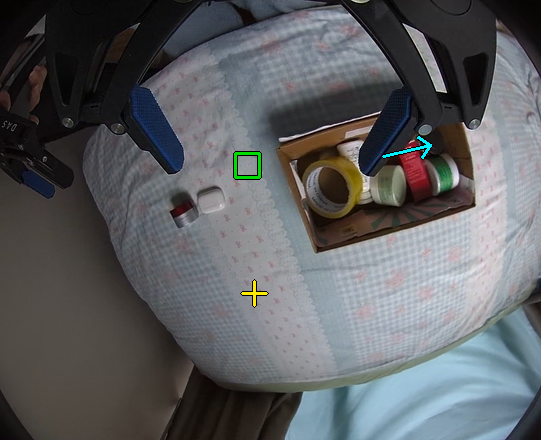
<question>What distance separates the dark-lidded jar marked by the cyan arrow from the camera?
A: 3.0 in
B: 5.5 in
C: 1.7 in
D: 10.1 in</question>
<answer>D: 10.1 in</answer>
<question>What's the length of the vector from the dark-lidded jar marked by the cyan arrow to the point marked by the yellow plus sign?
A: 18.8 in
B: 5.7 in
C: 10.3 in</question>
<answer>A: 18.8 in</answer>
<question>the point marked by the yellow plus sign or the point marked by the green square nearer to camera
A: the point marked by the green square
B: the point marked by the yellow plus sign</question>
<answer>A: the point marked by the green square</answer>
